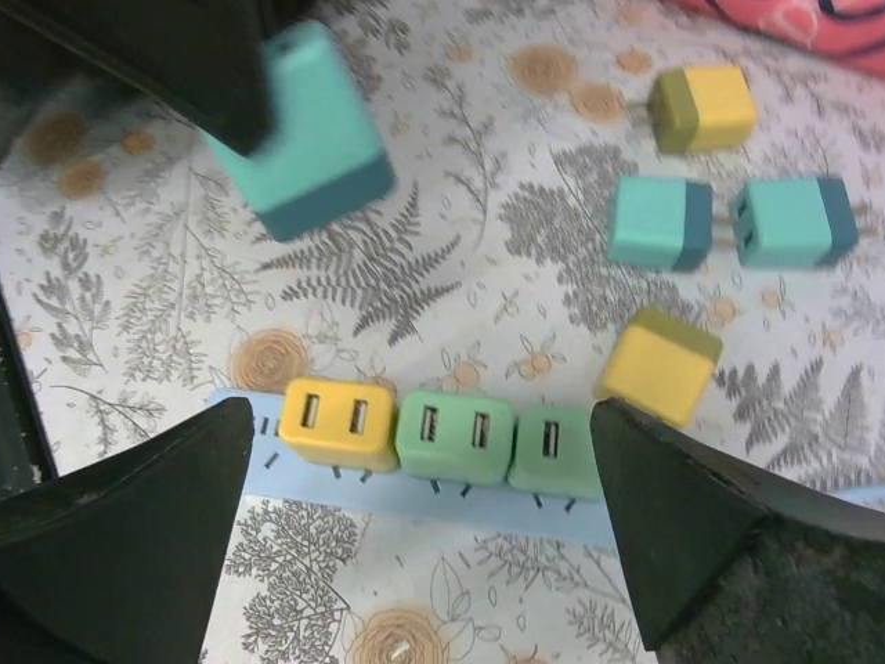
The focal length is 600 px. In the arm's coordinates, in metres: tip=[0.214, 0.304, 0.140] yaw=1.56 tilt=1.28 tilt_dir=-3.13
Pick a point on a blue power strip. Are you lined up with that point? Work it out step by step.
Blue power strip: pixel (455, 501)
Going straight down, the gripper lands at: (437, 462)
Gap right in the picture ≈ 0.004 m
Gap up in the picture ≈ -0.005 m
Picture right, in the arm's axes = (cos(yaw), sin(yaw)) = (cos(1.56), sin(1.56)) = (0.011, 1.000)
Picture up, in the arm's axes = (-sin(yaw), cos(yaw)) = (-1.000, 0.011)
Move = gap right × picture right + gap up × picture up = 0.004 × (0.011, 1.000) + (-0.005) × (-1.000, 0.011) = (0.005, 0.004) m
Target = tip + move = (0.214, 0.304) + (0.005, 0.004) = (0.219, 0.308) m
Distance to move = √(0.005² + 0.004²) = 0.006 m
Lined up (within 0.02 m)? 0.006 < 0.02, so yes
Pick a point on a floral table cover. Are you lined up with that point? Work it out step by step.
Floral table cover: pixel (441, 298)
Going straight down, the gripper lands at: (437, 462)
Gap right in the picture ≈ -0.002 m
Gap up in the picture ≈ 0.098 m
Picture right, in the arm's axes = (cos(yaw), sin(yaw)) = (cos(1.56), sin(1.56)) = (0.011, 1.000)
Picture up, in the arm's axes = (-sin(yaw), cos(yaw)) = (-1.000, 0.011)
Move = gap right × picture right + gap up × picture up = -0.002 × (0.011, 1.000) + 0.098 × (-1.000, 0.011) = (-0.098, -0.001) m
Target = tip + move = (0.214, 0.304) + (-0.098, -0.001) = (0.116, 0.303) m
Distance to move = √((-0.098)² + (-0.001)²) = 0.098 m
Lined up (within 0.02 m)? 0.098 ≥ 0.02, so no
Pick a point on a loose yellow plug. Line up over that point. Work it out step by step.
Loose yellow plug: pixel (660, 367)
Going straight down, the gripper lands at: (437, 462)
Gap right in the picture ≈ 0.094 m
Gap up in the picture ≈ 0.049 m
Picture right, in the arm's axes = (cos(yaw), sin(yaw)) = (cos(1.56), sin(1.56)) = (0.011, 1.000)
Picture up, in the arm's axes = (-sin(yaw), cos(yaw)) = (-1.000, 0.011)
Move = gap right × picture right + gap up × picture up = 0.094 × (0.011, 1.000) + 0.049 × (-1.000, 0.011) = (-0.048, 0.095) m
Target = tip + move = (0.214, 0.304) + (-0.048, 0.095) = (0.166, 0.399) m
Distance to move = √((-0.048)² + 0.095²) = 0.106 m
Lined up to begin with (within 0.02 m)? 0.106 ≥ 0.02, so no
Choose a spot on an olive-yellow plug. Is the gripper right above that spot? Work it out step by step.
Olive-yellow plug: pixel (701, 108)
Going straight down, the gripper lands at: (437, 462)
Gap right in the picture ≈ 0.136 m
Gap up in the picture ≈ 0.189 m
Picture right, in the arm's axes = (cos(yaw), sin(yaw)) = (cos(1.56), sin(1.56)) = (0.011, 1.000)
Picture up, in the arm's axes = (-sin(yaw), cos(yaw)) = (-1.000, 0.011)
Move = gap right × picture right + gap up × picture up = 0.136 × (0.011, 1.000) + 0.189 × (-1.000, 0.011) = (-0.188, 0.138) m
Target = tip + move = (0.214, 0.304) + (-0.188, 0.138) = (0.026, 0.442) m
Distance to move = √((-0.188)² + 0.138²) = 0.233 m
Lined up (within 0.02 m)? 0.233 ≥ 0.02, so no
